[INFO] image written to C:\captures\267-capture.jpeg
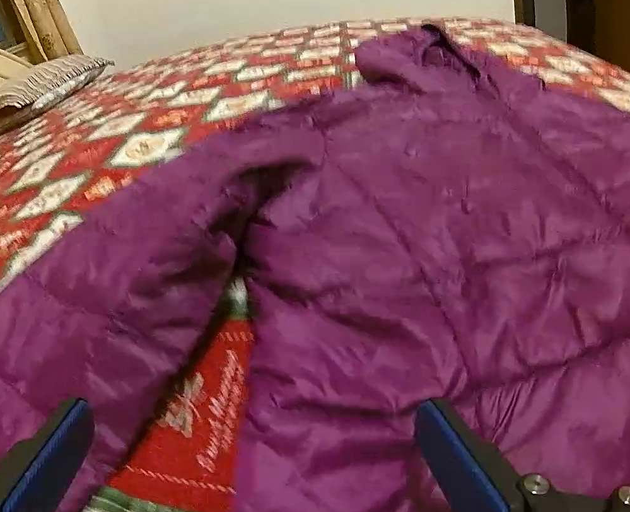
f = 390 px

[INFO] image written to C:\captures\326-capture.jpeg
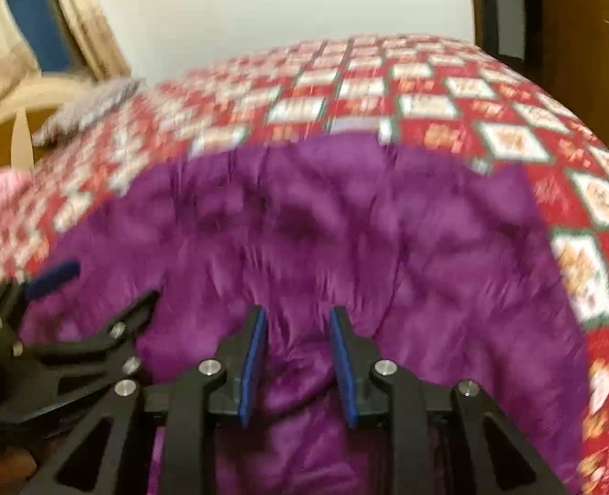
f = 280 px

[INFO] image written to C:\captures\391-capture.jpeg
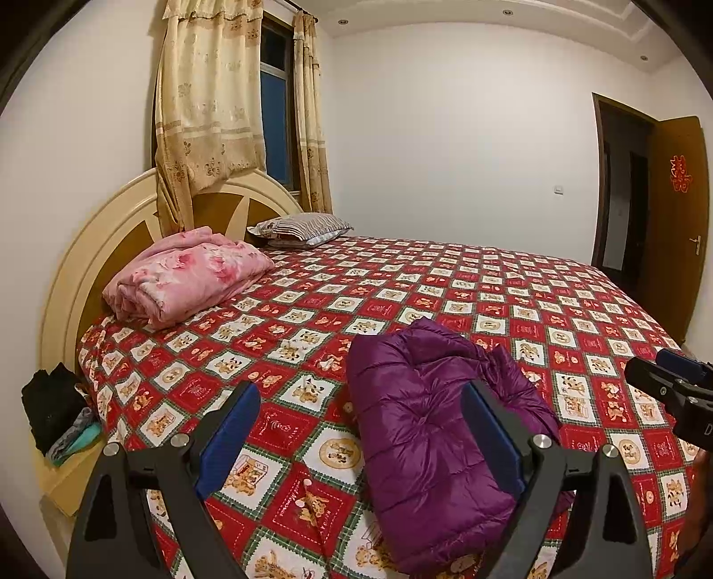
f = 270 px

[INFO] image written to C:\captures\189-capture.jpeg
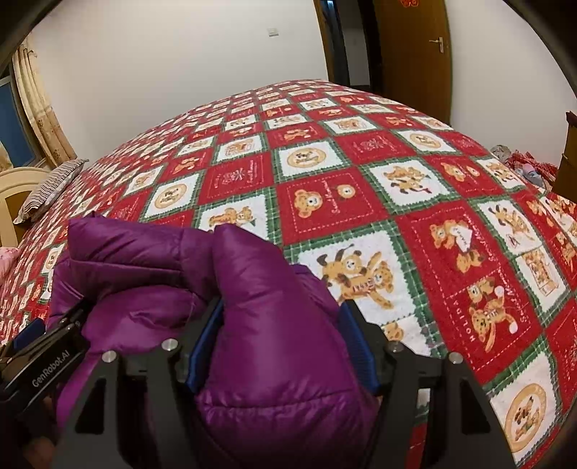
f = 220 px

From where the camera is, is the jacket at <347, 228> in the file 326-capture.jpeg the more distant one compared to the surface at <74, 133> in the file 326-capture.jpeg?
no
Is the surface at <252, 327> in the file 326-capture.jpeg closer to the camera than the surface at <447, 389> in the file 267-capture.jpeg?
yes
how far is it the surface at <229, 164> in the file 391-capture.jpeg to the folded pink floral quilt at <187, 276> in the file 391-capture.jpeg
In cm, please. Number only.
84
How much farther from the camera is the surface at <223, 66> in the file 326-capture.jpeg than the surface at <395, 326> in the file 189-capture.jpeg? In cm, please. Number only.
81
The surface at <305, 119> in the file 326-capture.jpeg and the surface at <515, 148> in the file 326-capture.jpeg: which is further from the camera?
surface at <305, 119> in the file 326-capture.jpeg
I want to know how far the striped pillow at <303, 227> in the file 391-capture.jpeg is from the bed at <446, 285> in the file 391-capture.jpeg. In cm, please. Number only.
85
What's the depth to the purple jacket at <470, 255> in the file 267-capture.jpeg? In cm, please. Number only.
18
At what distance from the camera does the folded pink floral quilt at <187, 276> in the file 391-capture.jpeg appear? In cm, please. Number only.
66
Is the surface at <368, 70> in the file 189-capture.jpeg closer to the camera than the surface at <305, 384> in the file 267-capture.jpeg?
no
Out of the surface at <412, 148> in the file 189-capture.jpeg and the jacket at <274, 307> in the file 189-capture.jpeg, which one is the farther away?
surface at <412, 148> in the file 189-capture.jpeg
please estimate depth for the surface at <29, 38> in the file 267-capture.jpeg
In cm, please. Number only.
121
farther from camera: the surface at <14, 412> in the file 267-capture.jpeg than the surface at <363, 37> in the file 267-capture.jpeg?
no
